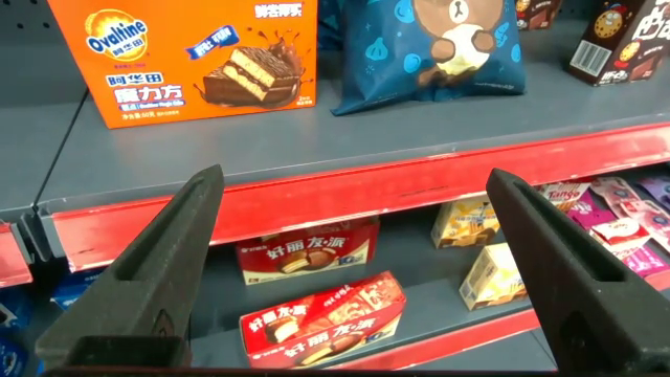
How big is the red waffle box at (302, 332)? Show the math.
Actual size ≈ 23.6 cm
Edges: (246, 350), (405, 301)
Apparent size = √((405 - 246)² + (350 - 301)²) = 166 px
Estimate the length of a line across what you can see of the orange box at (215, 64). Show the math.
Actual size ≈ 17.5 cm
Edges: (77, 64), (315, 64)
Apparent size = 315 - 77 = 238 px
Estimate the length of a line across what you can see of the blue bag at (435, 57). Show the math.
Actual size ≈ 16.2 cm
Edges: (343, 57), (520, 57)
Apparent size = 520 - 343 = 177 px
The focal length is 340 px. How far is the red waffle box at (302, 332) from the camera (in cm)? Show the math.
Distance from the camera = focal length × actual size / apparent size = 340 × 23.6 / 166 = 48.3 cm
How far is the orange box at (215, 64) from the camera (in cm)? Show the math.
Distance from the camera = focal length × actual size / apparent size = 340 × 17.5 / 238 = 25.0 cm
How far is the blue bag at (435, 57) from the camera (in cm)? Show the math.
Distance from the camera = focal length × actual size / apparent size = 340 × 16.2 / 177 = 31.1 cm
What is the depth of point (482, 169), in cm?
29.4
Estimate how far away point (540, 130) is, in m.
0.303
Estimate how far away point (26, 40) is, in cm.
39.5
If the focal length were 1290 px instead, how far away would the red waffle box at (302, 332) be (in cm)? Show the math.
Distance from the camera = focal length × actual size / apparent size = 1290 × 23.6 / 166 = 183.4 cm
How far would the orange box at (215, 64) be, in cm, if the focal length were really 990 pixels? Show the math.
Distance from the camera = focal length × actual size / apparent size = 990 × 17.5 / 238 = 72.8 cm
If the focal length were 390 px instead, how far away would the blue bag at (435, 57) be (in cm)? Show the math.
Distance from the camera = focal length × actual size / apparent size = 390 × 16.2 / 177 = 35.7 cm
